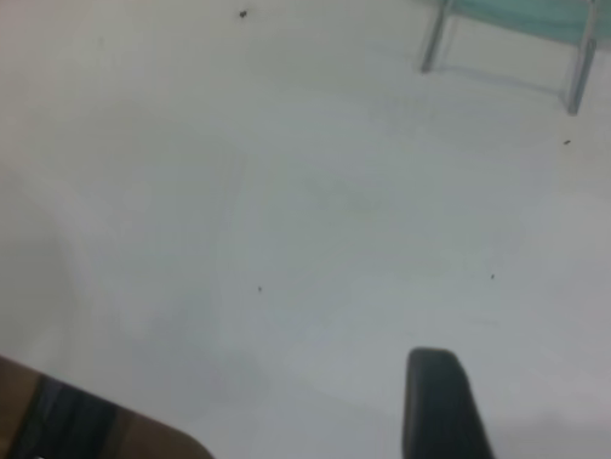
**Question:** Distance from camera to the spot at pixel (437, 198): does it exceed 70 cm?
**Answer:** Nope.

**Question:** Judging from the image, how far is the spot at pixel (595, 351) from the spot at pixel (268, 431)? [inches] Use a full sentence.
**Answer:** Measured point to point, the spot at pixel (595, 351) and the spot at pixel (268, 431) are 6.8 in apart.

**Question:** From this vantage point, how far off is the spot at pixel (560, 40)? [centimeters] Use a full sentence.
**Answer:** The spot at pixel (560, 40) has a depth from the camera of 42.9 cm.

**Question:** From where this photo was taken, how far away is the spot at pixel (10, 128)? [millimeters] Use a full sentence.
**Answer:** The camera sees the spot at pixel (10, 128) at a depth of 467 mm.

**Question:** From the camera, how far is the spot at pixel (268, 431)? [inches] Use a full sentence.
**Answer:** The spot at pixel (268, 431) sits 15.6 in from the camera.

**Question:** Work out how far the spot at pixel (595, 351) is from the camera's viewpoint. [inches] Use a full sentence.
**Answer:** The spot at pixel (595, 351) is at a depth of 15.1 in.

